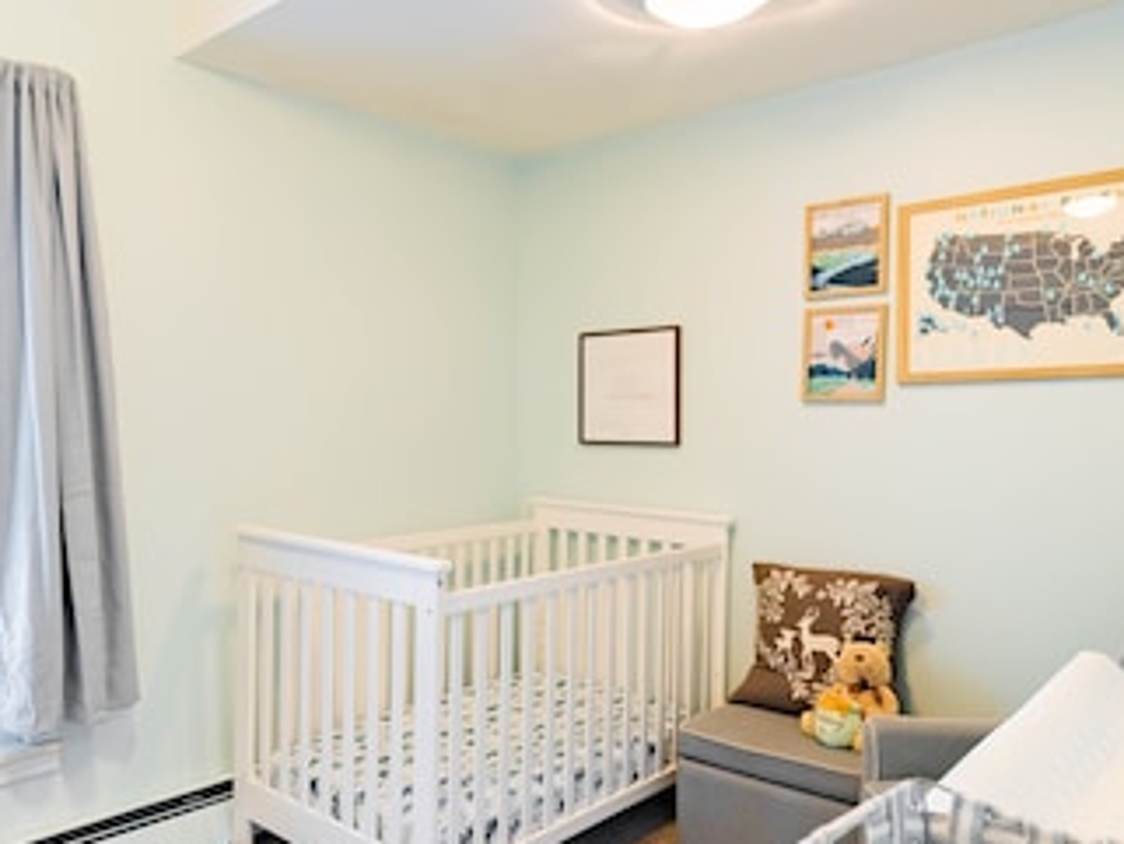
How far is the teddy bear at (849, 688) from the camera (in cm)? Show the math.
Edges: (850, 640), (849, 750)
True span ≈ 29.2 cm
Span in pixels = sqrt((850 - 849)^2 + (750 - 640)^2) = 110 px
Focal length ≈ 920 px
Distance = focal length * true span / span in pixels = 920 * 29.2 / 110 = 244.2 cm
